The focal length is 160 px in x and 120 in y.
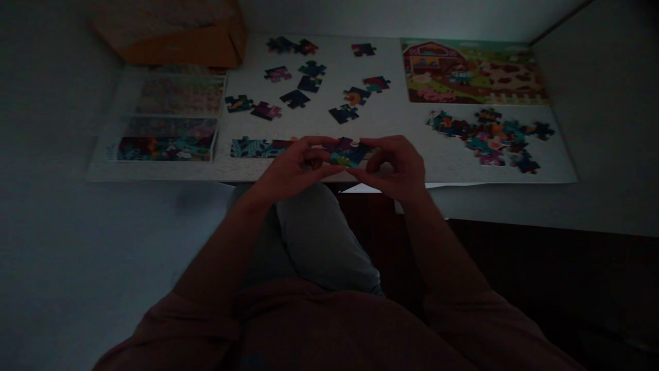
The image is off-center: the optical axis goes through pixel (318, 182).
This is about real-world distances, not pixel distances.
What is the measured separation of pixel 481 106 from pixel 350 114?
27.7 centimetres

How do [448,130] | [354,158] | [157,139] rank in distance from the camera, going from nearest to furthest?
1. [354,158]
2. [157,139]
3. [448,130]

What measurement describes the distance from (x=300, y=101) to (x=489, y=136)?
37.4 cm

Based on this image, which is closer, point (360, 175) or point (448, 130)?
point (360, 175)

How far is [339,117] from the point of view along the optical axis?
31.2cm

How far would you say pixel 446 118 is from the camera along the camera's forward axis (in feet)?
1.033

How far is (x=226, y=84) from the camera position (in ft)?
1.031

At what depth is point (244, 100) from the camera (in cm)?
31.0

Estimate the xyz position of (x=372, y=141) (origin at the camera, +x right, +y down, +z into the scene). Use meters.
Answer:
(0.069, -0.071, 0.205)

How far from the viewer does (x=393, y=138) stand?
8.10 inches

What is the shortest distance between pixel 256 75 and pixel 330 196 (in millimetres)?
370

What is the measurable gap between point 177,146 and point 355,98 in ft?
1.164

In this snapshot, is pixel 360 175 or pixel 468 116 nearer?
pixel 360 175

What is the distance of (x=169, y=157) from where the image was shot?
27.7 centimetres

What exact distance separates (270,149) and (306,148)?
100mm

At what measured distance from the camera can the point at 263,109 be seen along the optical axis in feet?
1.003

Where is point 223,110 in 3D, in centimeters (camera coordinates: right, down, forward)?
(-18.3, -18.5, 30.4)

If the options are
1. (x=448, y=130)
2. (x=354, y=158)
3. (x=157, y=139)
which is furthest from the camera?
(x=448, y=130)

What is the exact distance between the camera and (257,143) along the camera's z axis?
0.292m

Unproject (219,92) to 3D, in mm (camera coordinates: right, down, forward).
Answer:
(-194, -233, 308)

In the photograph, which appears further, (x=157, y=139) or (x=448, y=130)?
(x=448, y=130)

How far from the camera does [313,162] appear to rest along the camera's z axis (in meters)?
0.254

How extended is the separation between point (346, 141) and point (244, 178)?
0.195 m
